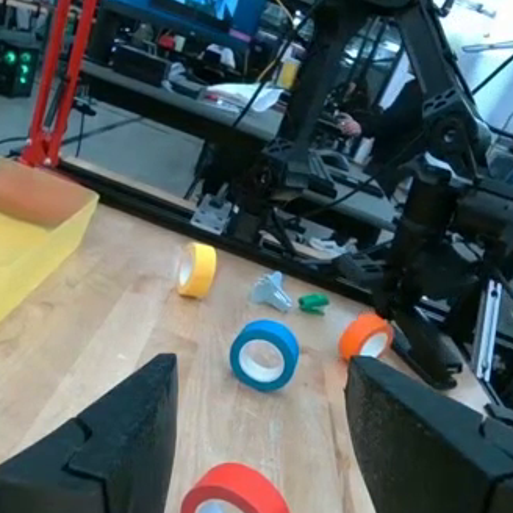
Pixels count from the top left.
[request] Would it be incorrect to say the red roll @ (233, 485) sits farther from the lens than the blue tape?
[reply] Yes
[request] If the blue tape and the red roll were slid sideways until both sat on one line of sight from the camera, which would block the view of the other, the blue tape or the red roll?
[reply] The red roll
